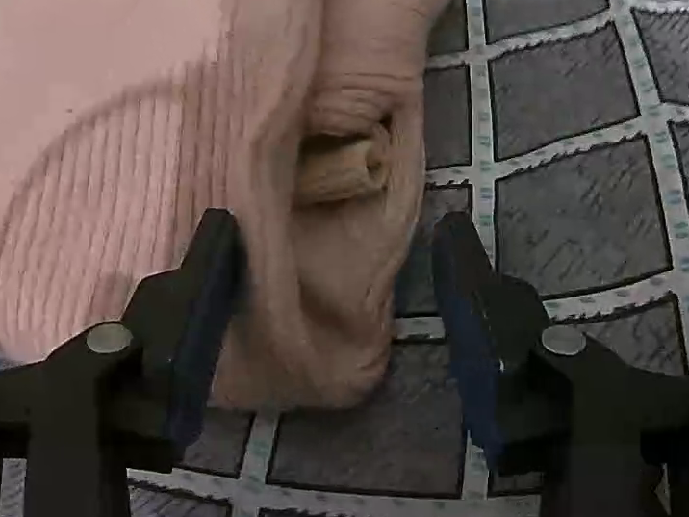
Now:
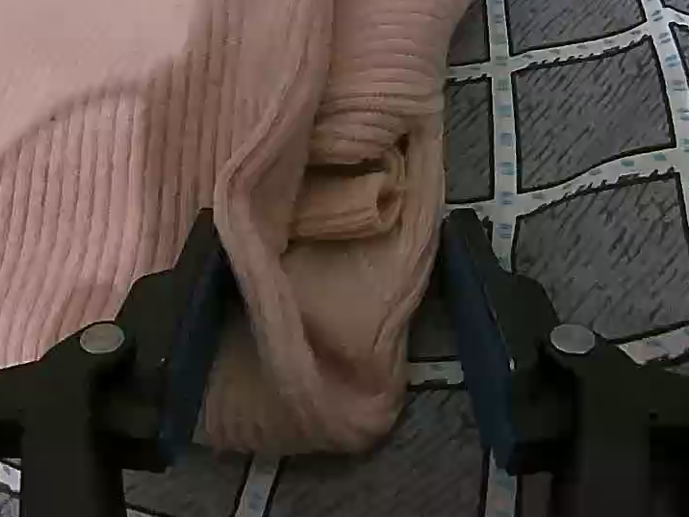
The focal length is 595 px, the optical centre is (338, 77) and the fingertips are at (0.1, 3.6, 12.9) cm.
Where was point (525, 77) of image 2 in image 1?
[500, 62]
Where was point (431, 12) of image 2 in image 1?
[414, 7]
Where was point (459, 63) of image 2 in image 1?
[440, 52]
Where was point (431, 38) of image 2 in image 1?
[412, 30]
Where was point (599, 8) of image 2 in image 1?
out of view
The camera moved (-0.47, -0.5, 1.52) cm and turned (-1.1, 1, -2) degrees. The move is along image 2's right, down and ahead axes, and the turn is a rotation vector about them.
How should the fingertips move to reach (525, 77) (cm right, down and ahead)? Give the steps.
In image 1: (500, 62)
Lens distortion: small
With the camera's turn undone = (500, 62) rotated by (1.1, -1, 2) degrees = (490, 56)
Parallax in x = 490 - 525 = -35 px
Pixels from centre = 490 - 338 = 152 px
Depth = (focal length × move right - pixels from centre × move ahead) / parallax = (595 × (-0.47) - 152 × 1.52) / (-35) = (-279.65 - 231.04) / (-35) = -510.69 / (-35) = 14.6 cm
Right of the camera ≈ 4.8 cm
Down from the camera ≈ 0.0 cm
From the fingertips = (right, down, depth) - fingertips = (4.8, 0.0, 14.6) - (0.1, 3.6, 12.9) = (4.7, -3.6, 1.7) cm
Would closing now pinch that exact spot? no
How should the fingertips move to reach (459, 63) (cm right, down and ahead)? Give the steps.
In image 1: (440, 52)
Lens distortion: small
With the camera's turn undone = (440, 52) rotated by (1.1, -1, 2) degrees = (430, 44)
Parallax in x = 430 - 459 = -29 px
Pixels from centre = 430 - 338 = 92 px
Depth = (focal length × move right - pixels from centre × move ahead) / parallax = (595 × (-0.47) - 92 × 1.52) / (-29) = (-279.65 - 139.84) / (-29) = -419.49 / (-29) = 14.5 cm
Right of the camera = (x - centre x) × depth / focal length = (459 - 338) × 14.5 / 595 = 2.9 cm
Down from the camera = (y - centre y) × depth / focal length = (63 - 77) × 14.5 / 595 = -0.3 cm
From the fingertips = (right, down, depth) - fingertips = (2.9, -0.3, 14.5) - (0.1, 3.6, 12.9) = (2.8, -3.9, 1.6) cm
Would closing now pinch that exact spot? no
